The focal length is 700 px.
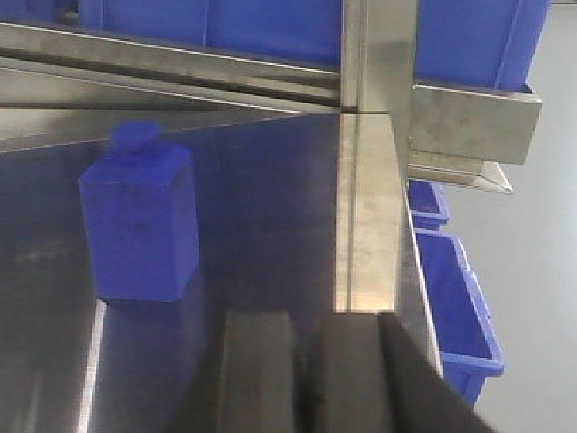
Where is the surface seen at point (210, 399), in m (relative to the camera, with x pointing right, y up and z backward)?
(-0.010, -0.024, -0.092)

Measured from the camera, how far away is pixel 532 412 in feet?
4.432

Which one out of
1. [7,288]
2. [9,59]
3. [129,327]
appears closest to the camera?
[129,327]

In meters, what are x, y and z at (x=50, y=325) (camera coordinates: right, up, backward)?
(-0.116, -0.053, -0.348)

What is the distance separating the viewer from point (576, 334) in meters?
1.552

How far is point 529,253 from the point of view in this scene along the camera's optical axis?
1834 millimetres

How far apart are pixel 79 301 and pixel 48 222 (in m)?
0.095

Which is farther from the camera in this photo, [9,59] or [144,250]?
[9,59]

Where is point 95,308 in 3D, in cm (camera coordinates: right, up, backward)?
(-9.8, -4.6, -36.0)

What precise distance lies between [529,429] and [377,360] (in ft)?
4.423

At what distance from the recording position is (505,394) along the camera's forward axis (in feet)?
4.562

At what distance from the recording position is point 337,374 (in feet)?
0.321

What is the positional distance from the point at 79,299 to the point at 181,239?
0.062 metres

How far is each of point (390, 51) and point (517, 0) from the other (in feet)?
0.470

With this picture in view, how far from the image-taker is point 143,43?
2.131 feet

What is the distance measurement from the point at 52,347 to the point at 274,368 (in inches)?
10.36

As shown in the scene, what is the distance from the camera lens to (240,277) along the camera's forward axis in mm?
383

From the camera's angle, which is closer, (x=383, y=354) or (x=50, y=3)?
(x=383, y=354)

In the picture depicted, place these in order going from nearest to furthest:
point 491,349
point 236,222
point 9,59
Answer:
point 236,222 < point 9,59 < point 491,349

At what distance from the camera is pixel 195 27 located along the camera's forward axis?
2.164 ft

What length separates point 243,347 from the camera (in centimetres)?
10.2

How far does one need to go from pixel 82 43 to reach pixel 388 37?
0.285 meters
